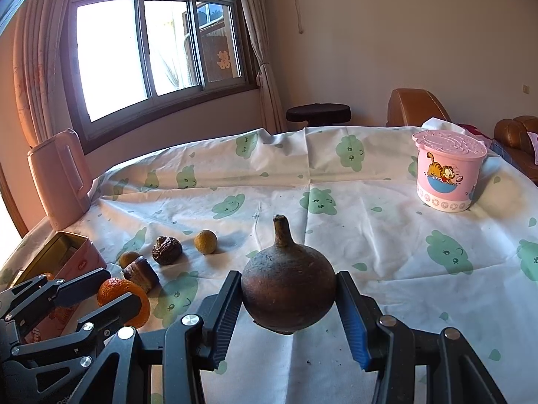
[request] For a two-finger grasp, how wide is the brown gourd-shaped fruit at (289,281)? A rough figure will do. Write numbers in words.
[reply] Two inches
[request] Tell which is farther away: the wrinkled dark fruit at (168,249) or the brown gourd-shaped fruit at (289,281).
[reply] The wrinkled dark fruit
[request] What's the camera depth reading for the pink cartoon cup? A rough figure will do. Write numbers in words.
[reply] Eight inches
